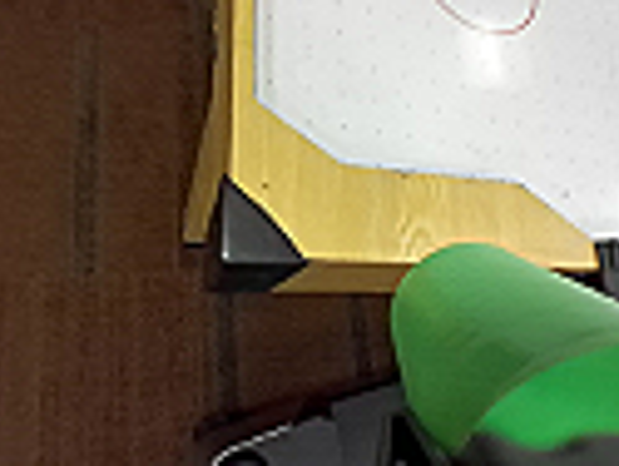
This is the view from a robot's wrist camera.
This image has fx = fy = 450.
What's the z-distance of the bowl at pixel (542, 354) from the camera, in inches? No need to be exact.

4 in, roughly.

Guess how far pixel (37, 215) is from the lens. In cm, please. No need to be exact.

96 cm or so.

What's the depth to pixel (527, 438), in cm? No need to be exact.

Looks like 19 cm.

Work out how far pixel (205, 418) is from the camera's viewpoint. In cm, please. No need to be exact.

It's roughly 94 cm from the lens.

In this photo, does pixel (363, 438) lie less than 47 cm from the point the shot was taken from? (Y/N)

N

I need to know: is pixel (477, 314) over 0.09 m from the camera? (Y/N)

Y

